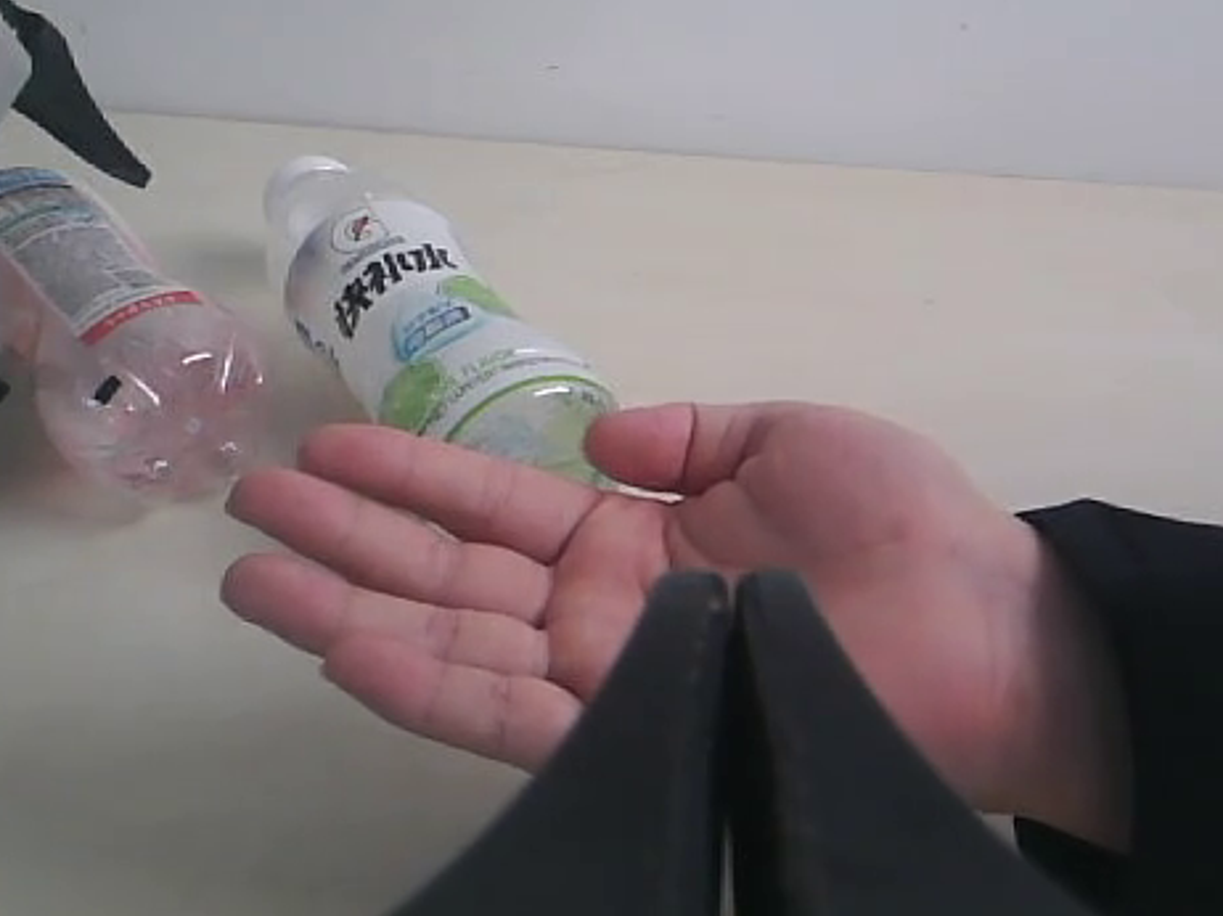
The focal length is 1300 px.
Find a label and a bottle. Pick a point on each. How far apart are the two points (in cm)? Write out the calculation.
Label: pixel (54, 234), depth ≈ 42.4 cm
Bottle: pixel (371, 274), depth ≈ 44.0 cm
Gap across the image ≈ 9.8 cm
Depth gap = 44.0 - 42.4 = 1.6 cm
Total distance = sqrt(gap across the image^2 + depth gap^2) = sqrt(9.8^2 + 1.6^2) = 9.9 cm
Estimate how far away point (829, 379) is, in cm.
50.9
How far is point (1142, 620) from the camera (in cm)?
22.6
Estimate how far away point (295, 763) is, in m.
0.343
